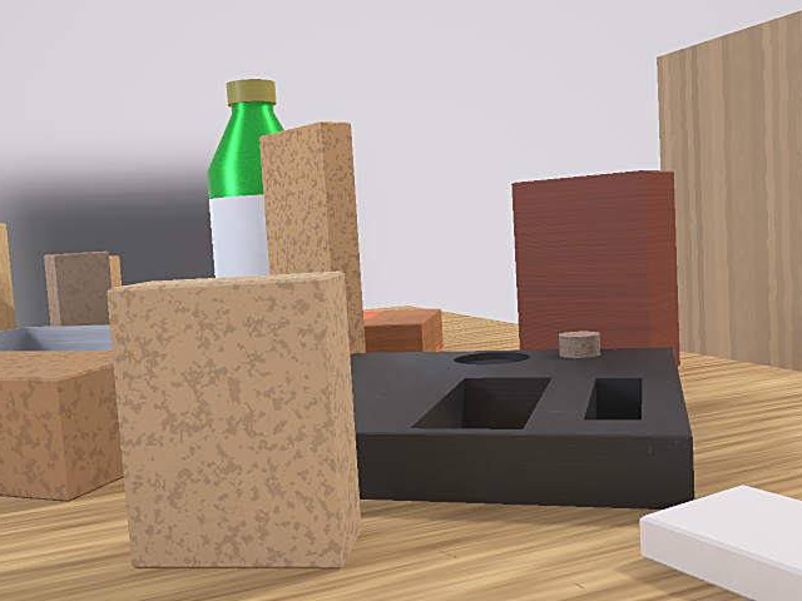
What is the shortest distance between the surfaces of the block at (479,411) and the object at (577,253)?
3.5cm

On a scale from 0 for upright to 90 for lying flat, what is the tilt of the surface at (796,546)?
90°

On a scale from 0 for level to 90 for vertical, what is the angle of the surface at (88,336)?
90°

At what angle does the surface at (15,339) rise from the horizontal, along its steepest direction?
90°

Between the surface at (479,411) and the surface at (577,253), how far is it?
13.4cm

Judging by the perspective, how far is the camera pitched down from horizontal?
5°

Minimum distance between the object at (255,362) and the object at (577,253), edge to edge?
22.8cm

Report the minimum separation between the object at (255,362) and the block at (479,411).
2.7cm

